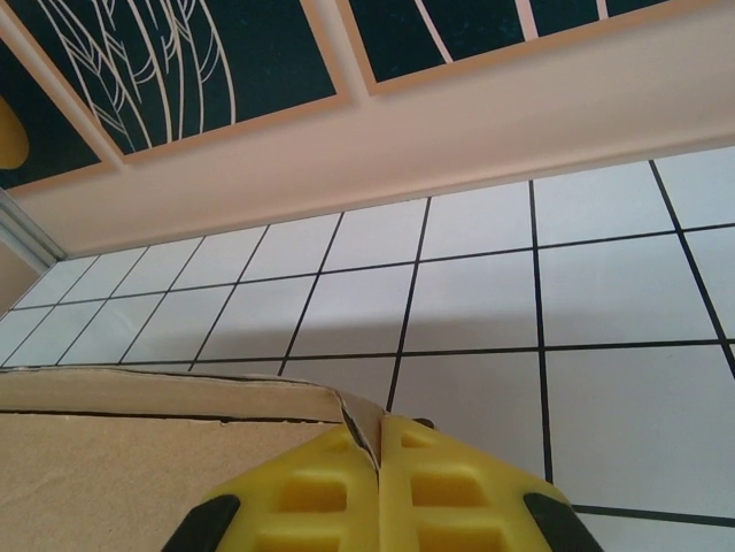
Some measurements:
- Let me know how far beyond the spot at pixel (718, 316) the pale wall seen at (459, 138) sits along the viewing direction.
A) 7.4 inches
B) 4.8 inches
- A)
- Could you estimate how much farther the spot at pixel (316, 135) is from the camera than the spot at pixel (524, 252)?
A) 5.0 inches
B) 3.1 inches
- A)
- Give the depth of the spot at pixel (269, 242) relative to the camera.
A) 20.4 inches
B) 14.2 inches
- A)
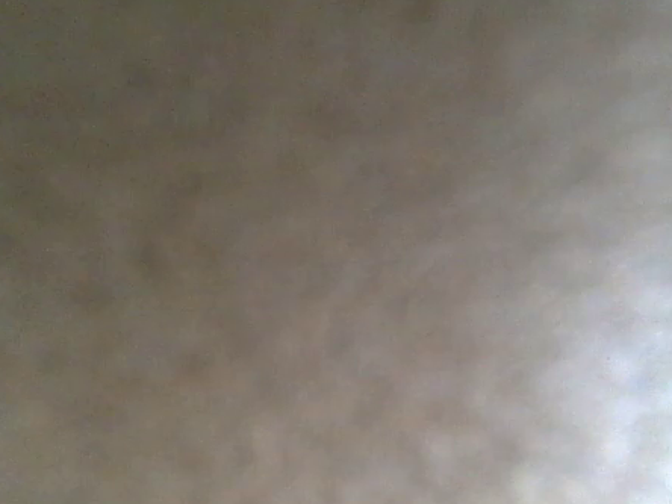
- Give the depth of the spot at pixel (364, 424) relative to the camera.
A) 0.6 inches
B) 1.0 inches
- B)
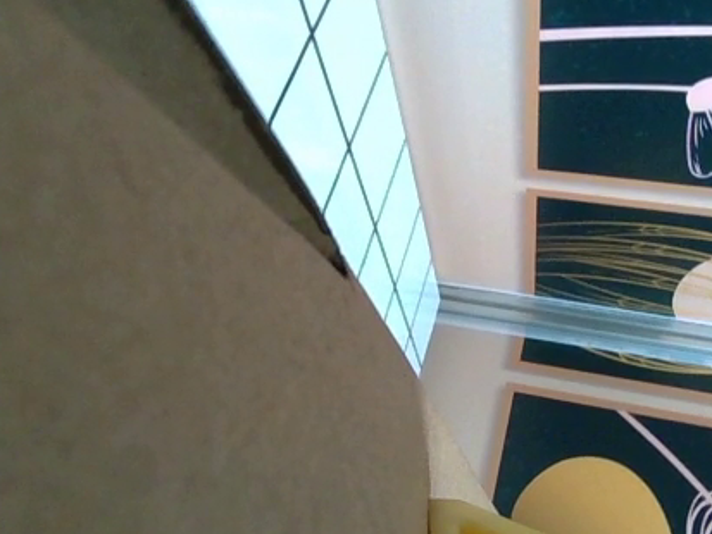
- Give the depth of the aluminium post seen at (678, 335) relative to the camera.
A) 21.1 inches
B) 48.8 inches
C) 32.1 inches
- C)
